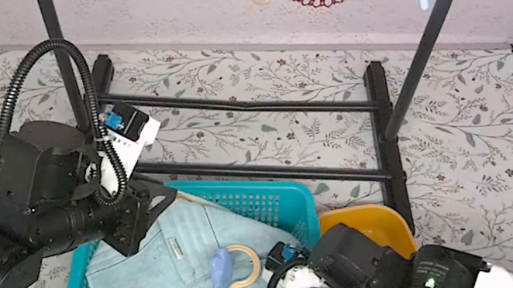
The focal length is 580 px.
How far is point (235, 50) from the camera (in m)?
1.24
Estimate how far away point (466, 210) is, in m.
0.99
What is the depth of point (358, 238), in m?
0.59
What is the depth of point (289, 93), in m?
1.16
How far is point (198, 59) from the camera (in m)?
1.22
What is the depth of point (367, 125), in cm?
110.9
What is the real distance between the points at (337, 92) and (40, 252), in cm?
79.4
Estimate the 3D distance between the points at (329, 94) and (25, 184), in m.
0.79
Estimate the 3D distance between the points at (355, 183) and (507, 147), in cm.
30.9
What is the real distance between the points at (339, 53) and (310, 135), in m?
0.23
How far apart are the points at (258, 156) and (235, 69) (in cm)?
22.0
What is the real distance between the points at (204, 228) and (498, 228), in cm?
50.8
